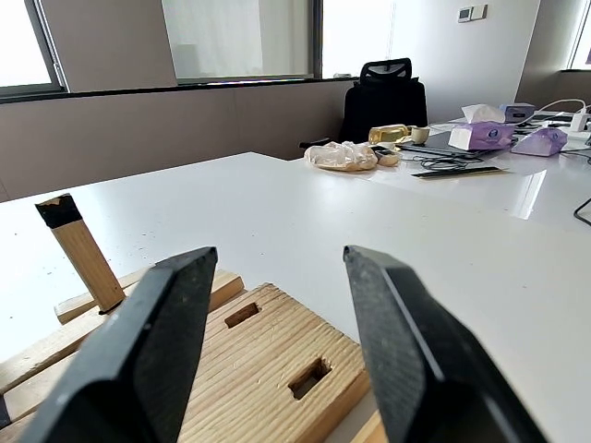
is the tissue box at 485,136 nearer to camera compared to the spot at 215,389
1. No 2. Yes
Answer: 1.
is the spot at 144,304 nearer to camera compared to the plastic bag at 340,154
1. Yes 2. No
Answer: 1.
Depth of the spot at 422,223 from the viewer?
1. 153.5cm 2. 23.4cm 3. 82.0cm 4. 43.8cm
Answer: 4.
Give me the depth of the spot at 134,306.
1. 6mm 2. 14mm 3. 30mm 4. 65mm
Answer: 4.
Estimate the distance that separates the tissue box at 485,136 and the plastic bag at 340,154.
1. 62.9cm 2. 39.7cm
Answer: 2.
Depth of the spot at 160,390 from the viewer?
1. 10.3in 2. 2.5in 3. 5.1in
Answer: 2.
